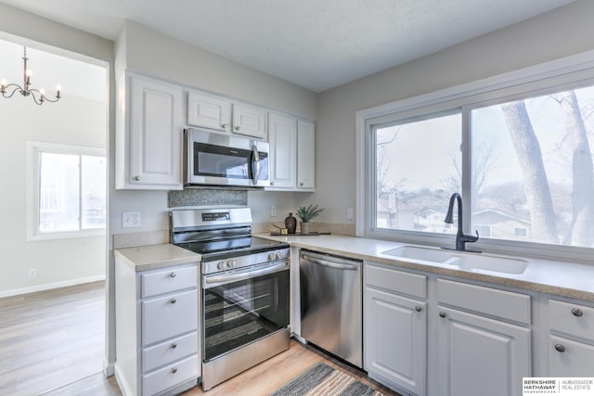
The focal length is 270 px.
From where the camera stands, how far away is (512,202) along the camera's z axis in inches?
75.0

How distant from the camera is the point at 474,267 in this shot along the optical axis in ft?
6.29

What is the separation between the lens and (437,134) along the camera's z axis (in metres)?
2.30

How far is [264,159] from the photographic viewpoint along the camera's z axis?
2523mm

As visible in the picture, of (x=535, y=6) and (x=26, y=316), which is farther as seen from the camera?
(x=26, y=316)

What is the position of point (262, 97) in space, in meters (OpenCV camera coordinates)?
(-0.33, -0.95, 2.57)

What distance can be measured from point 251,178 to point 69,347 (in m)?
2.15

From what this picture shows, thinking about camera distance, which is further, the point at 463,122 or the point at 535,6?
the point at 463,122

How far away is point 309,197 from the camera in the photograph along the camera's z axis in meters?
3.18

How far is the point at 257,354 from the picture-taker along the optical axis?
6.84 ft

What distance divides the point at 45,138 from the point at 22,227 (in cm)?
124

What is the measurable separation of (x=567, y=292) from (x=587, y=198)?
0.85 m

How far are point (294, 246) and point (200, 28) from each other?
5.87 feet

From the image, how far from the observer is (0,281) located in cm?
344

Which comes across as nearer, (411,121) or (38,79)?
(411,121)

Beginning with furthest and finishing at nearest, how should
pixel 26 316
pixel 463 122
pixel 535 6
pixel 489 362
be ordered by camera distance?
pixel 26 316 → pixel 463 122 → pixel 535 6 → pixel 489 362

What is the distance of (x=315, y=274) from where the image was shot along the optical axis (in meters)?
2.19

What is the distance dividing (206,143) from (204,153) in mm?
83

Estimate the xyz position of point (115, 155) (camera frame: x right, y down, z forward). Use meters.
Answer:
(-1.34, -0.32, 2.01)

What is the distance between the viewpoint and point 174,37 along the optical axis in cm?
203

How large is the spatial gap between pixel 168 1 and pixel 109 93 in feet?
2.71

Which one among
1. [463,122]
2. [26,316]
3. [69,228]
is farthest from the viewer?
[69,228]

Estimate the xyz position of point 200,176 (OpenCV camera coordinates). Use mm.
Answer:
(-738, -164, 2090)
